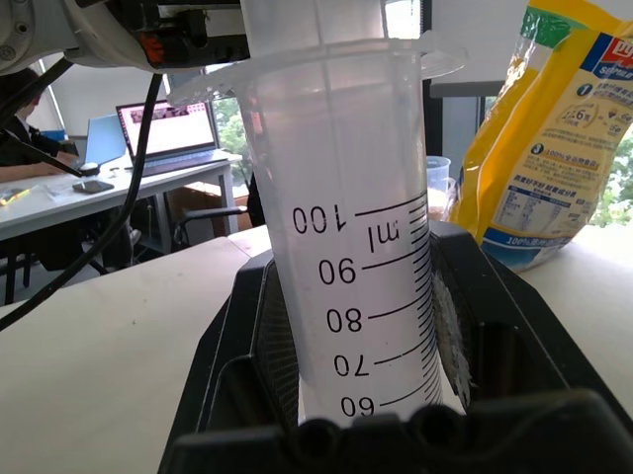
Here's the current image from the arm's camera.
I want to know how far the syringe at 346,248 is from the camera. Round it.
=> 7 cm
The spot at 411,377 vs the spot at 600,18: is the first one farther from the camera? Return a boolean.
=> false
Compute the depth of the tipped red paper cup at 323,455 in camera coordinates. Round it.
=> tipped red paper cup not visible
